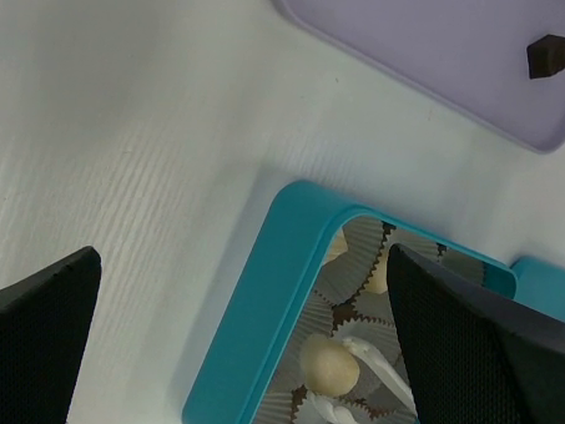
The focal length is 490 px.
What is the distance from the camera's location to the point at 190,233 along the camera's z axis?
0.276m

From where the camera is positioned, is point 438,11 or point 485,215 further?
point 485,215

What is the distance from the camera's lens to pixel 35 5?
0.663ft

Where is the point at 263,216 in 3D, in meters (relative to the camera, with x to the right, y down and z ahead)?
(-0.012, 0.002, 0.298)

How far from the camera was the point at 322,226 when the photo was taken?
25.9cm

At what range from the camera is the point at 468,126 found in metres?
0.367

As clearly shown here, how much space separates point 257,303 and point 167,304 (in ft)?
0.172

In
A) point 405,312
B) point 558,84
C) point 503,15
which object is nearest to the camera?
point 405,312

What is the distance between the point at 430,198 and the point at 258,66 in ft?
0.573

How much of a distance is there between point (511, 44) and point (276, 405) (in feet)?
0.999

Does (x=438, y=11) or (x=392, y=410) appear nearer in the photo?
(x=438, y=11)

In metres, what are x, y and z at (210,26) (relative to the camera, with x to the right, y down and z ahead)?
(-0.037, -0.095, 0.246)

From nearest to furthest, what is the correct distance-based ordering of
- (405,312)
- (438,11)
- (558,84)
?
1. (405,312)
2. (438,11)
3. (558,84)

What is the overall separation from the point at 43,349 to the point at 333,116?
0.232 metres

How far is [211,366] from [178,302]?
46mm

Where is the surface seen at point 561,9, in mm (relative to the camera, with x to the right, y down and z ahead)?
(212, -154, 379)

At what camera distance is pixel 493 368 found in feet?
0.289

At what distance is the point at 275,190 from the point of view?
0.296 meters

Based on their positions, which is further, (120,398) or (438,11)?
(438,11)

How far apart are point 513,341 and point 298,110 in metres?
0.223

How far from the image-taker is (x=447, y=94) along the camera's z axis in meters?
0.344

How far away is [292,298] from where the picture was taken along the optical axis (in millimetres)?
261

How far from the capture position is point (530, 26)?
14.46 inches
